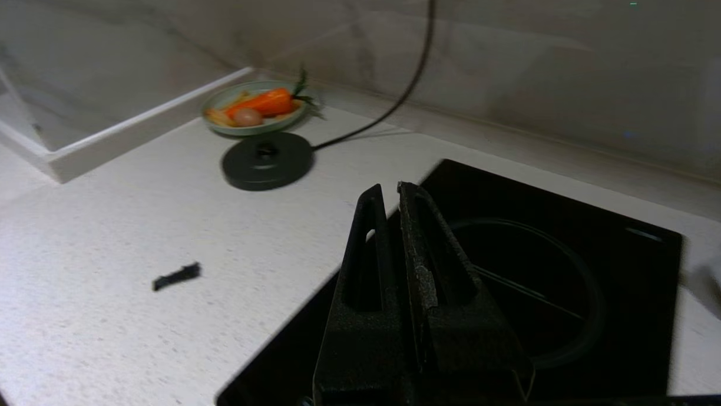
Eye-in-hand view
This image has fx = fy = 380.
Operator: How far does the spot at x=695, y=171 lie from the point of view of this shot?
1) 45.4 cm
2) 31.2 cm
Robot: 1) 45.4 cm
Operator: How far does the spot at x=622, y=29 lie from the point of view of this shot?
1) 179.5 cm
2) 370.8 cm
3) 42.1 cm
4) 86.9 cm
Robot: 3) 42.1 cm
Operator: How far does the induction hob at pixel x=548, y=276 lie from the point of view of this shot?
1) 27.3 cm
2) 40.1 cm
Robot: 2) 40.1 cm
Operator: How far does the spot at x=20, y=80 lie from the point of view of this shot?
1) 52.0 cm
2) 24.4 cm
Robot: 1) 52.0 cm
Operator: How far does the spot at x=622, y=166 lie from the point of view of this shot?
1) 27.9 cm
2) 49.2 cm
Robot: 2) 49.2 cm
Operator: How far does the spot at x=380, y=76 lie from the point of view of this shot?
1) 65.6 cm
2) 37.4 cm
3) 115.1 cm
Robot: 1) 65.6 cm
